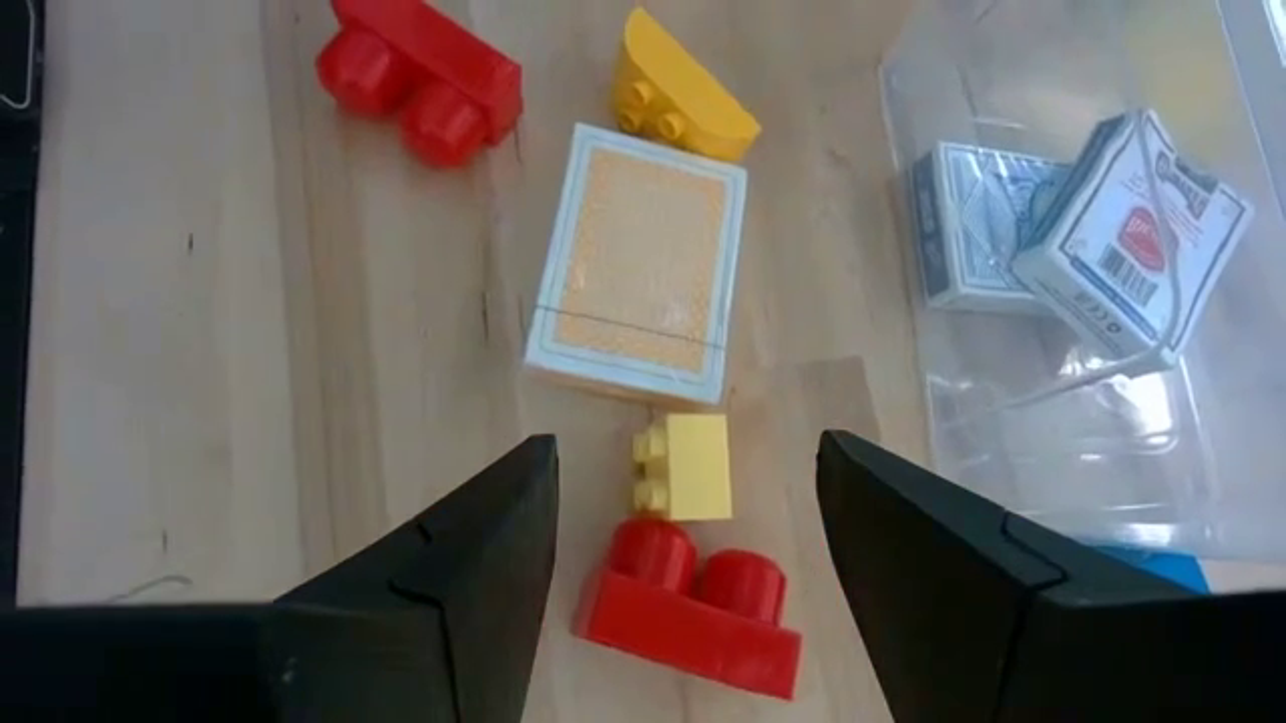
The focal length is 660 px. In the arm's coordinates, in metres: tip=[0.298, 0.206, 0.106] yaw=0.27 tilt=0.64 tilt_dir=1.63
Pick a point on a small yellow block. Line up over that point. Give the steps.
Small yellow block: pixel (682, 468)
Where the gripper would land: (618, 506)
Offset right in the image ≈ 0.015 m
Offset up in the image ≈ 0.009 m
Image right, in the arm's axes = (cos(yaw), sin(yaw)) = (cos(0.27), sin(0.27)) = (0.964, 0.267)
Image up, in the arm's axes = (-sin(yaw), cos(yaw)) = (-0.267, 0.964)
Move = offset right × image right + offset up × image up = 0.015 × (0.964, 0.267) + 0.009 × (-0.267, 0.964) = (0.012, 0.013) m
Target = tip + move = (0.298, 0.206) + (0.012, 0.013) = (0.310, 0.219) m
Distance to move = √(0.012² + 0.013²) = 0.018 m
Already lined up (within 0.02 m)? 0.018 < 0.02, so yes
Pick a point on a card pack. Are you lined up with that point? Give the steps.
Card pack: pixel (637, 260)
Where the gripper would land: (618, 506)
Offset right in the image ≈ 0.003 m
Offset up in the image ≈ 0.081 m
Image right, in the arm's axes = (cos(yaw), sin(yaw)) = (cos(0.27), sin(0.27)) = (0.964, 0.267)
Image up, in the arm's axes = (-sin(yaw), cos(yaw)) = (-0.267, 0.964)
Move = offset right × image right + offset up × image up = 0.003 × (0.964, 0.267) + 0.081 × (-0.267, 0.964) = (-0.019, 0.079) m
Target = tip + move = (0.298, 0.206) + (-0.019, 0.079) = (0.279, 0.285) m
Distance to move = √((-0.019)² + 0.079²) = 0.081 m
Lined up (within 0.02 m)? 0.081 ≥ 0.02, so no
